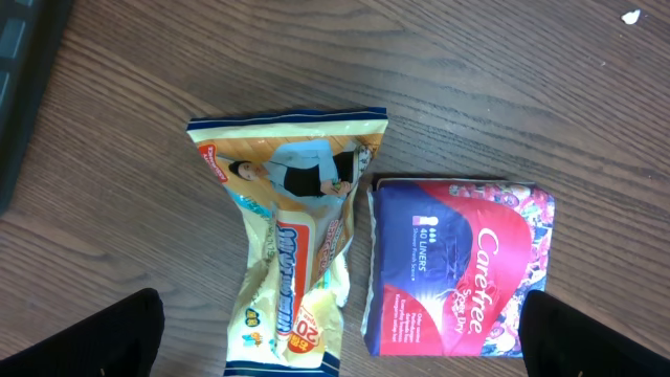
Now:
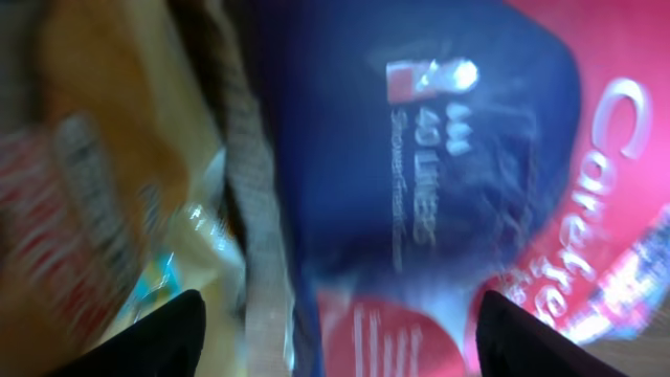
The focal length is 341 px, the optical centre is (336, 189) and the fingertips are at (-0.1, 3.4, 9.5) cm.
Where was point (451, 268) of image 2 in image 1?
[432, 284]
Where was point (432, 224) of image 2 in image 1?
[425, 264]
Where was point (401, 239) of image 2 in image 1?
[414, 268]
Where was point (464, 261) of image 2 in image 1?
[436, 282]
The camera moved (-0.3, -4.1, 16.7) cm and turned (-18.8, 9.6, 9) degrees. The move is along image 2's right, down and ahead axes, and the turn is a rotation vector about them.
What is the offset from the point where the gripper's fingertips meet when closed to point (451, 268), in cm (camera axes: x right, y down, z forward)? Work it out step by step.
Same point in image 1: (432, 284)
Lens distortion: small
With the camera's turn undone = (432, 284) rotated by (18.8, -9.6, -9) degrees = (375, 158)
Disparity in y = 158 - 268 = -110 px
Pixels from centre = 158 - 189 = -31 px
Depth = (focal length * move down - pixels from centre * move ahead) / disparity = (341 * (-4.1) - (-31) * 16.7) / (-110) = (-1398.1 - (-517.7)) / (-110) = -880.4 / (-110) = 8.0 cm
Right of the camera = (x - centre x) * depth / focal length = (451 - 336) * 8.0 / 341 = 2.7 cm
Down from the camera = (y - centre y) * depth / focal length = (268 - 189) * 8.0 / 341 = 1.9 cm
Offset = (right, down, depth) - fingertips = (2.7, 1.9, 8.0) - (-0.1, 3.4, 9.5) = (2.8, -1.5, -1.5) cm
Between the fingers? no
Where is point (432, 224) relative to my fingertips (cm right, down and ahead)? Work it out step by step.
Same point in image 1: (425, 264)
Lens distortion: small
With the camera's turn undone = (425, 264) rotated by (18.8, -9.6, -9) degrees = (367, 141)
Disparity in y = 141 - 224 = -83 px
Pixels from centre = 141 - 189 = -48 px
Depth = (focal length * move down - pixels from centre * move ahead) / disparity = (341 * (-4.1) - (-48) * 16.7) / (-83) = (-1398.1 - (-801.6)) / (-83) = -596.5 / (-83) = 7.2 cm
Right of the camera = (x - centre x) * depth / focal length = (432 - 336) * 7.2 / 341 = 2.0 cm
Down from the camera = (y - centre y) * depth / focal length = (224 - 189) * 7.2 / 341 = 0.7 cm
Offset = (right, down, depth) - fingertips = (2.0, 0.7, 7.2) - (-0.1, 3.4, 9.5) = (2.1, -2.7, -2.3) cm
Between the fingers? no
